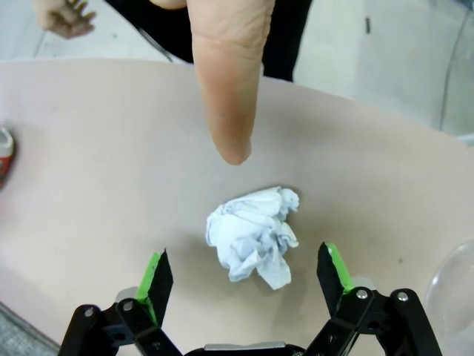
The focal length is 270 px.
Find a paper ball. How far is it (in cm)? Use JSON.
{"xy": [253, 233], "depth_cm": 14.6}
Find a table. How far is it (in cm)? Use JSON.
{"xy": [97, 164], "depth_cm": 18.6}
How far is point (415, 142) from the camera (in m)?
0.156
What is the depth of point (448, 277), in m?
0.154
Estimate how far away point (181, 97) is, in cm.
17.5
